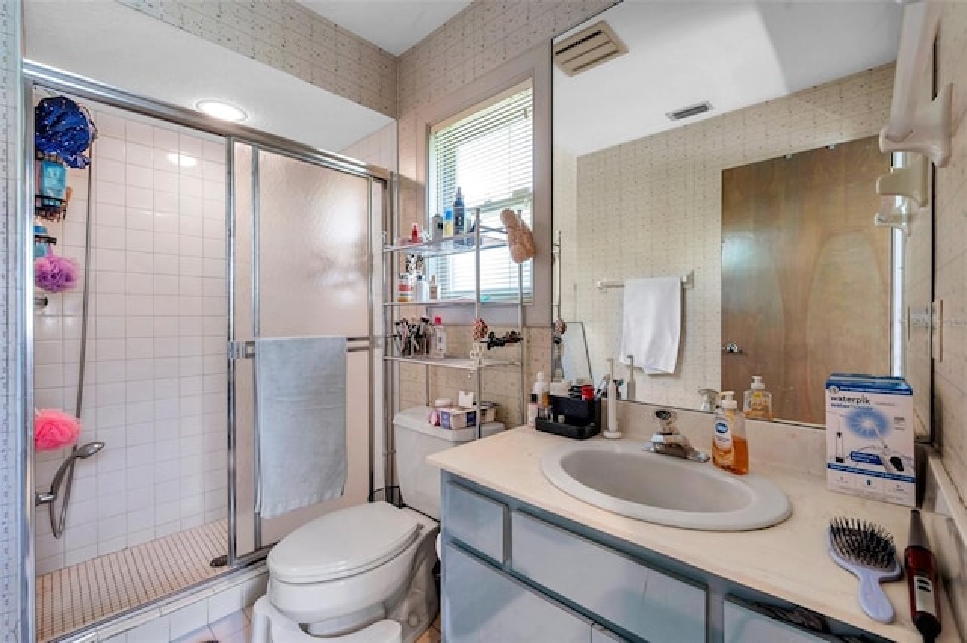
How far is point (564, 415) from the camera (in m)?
1.351
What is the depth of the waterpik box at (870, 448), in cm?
86.1
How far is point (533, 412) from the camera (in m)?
1.462
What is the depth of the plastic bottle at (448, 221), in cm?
177.6
